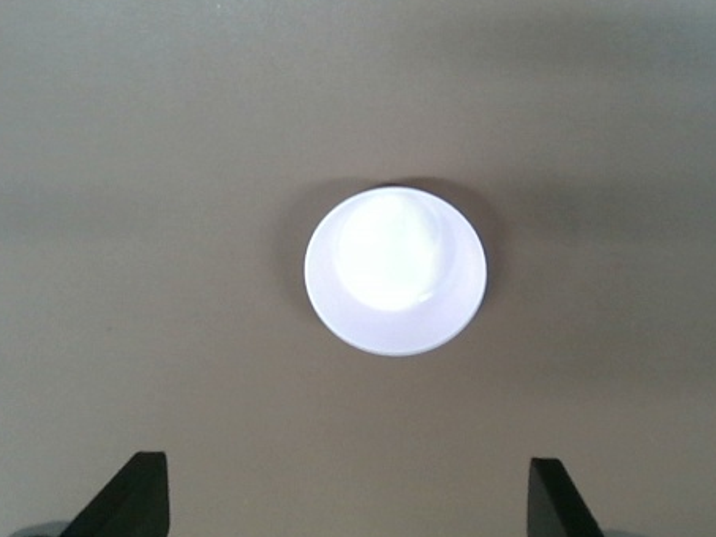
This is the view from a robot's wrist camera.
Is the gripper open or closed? The gripper is open.
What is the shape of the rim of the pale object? Round, nearly circular
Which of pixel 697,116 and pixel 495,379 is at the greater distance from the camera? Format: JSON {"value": "pixel 495,379"}
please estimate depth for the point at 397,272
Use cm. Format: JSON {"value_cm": 43.9}
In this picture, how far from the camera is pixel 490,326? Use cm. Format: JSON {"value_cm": 45.4}
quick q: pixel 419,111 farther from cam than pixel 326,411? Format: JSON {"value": false}
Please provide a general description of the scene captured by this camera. A single pale, round object with a bright white interior rests near the centre of a plain greyish-brown surface. Soft shadows fall on the surface around it. Two dark gripper fingers are visible at the bottom edge of the view.
